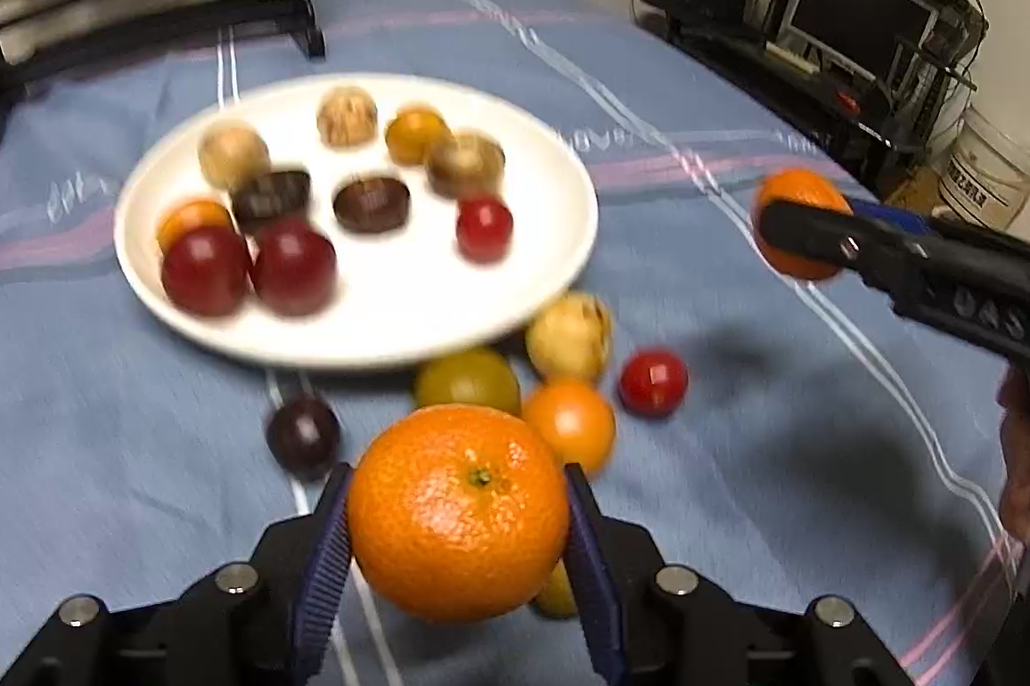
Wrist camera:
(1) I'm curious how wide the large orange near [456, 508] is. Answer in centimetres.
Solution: 4.2
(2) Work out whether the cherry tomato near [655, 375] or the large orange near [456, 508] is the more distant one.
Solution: cherry tomato
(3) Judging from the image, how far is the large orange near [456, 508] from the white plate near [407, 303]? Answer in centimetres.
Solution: 16.9
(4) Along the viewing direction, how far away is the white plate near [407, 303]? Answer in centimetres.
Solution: 25.4
